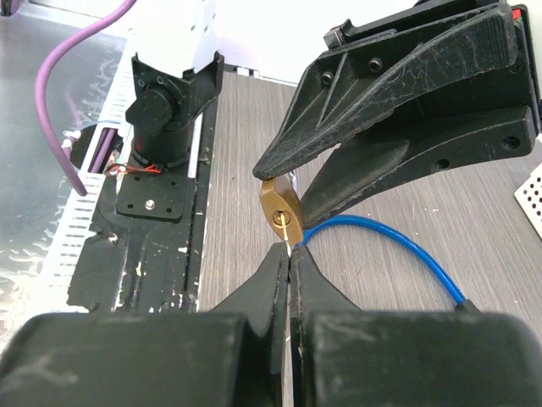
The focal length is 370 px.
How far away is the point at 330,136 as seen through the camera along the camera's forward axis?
164 mm

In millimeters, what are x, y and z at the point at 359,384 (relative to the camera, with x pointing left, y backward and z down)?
(-7, -30, 15)

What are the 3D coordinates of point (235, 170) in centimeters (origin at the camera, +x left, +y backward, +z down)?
(4.6, -49.1, -4.3)

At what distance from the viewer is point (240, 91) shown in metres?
0.601

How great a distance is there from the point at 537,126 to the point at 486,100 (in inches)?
1.05

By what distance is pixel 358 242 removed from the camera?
463 millimetres

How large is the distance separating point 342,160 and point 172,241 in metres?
0.255

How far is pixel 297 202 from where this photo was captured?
180mm

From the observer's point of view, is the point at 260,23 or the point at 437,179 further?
the point at 260,23

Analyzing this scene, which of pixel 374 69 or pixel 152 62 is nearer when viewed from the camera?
pixel 374 69

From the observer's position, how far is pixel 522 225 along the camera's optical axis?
0.565 meters

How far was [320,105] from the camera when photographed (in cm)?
19.1

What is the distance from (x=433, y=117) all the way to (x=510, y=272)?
425 mm

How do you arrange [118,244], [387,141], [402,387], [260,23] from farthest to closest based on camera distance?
[260,23], [118,244], [387,141], [402,387]

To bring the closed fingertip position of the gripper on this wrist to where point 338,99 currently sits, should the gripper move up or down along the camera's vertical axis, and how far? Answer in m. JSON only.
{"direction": "up", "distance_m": 0.071}

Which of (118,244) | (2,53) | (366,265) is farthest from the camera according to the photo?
(2,53)

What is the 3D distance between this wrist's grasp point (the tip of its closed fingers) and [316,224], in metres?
0.042

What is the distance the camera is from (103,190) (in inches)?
16.41

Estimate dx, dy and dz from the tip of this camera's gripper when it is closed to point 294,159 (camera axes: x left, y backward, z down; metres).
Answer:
(-0.004, -0.018, -0.040)

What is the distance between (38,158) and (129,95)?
155 millimetres

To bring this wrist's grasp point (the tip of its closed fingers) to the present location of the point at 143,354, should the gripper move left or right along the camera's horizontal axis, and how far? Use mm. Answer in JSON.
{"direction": "left", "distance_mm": 18}

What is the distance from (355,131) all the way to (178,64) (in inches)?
9.06

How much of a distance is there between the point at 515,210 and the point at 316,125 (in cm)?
56.7

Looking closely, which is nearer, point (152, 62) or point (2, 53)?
point (152, 62)

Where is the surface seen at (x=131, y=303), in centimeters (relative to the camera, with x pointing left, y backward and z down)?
(13.0, -35.1, 9.4)

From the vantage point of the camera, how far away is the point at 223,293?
379 millimetres

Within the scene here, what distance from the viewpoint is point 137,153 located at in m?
0.443
